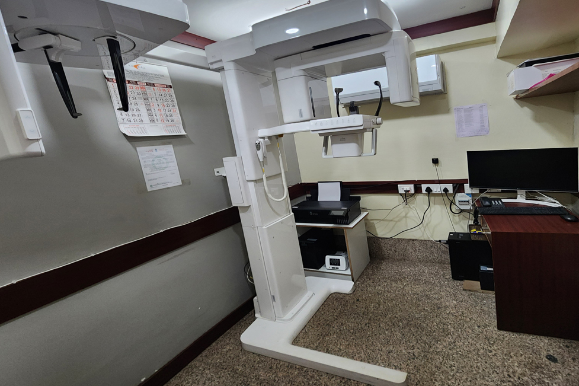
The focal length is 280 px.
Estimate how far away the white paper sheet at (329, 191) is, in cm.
255.1
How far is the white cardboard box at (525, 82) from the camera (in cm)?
171.4
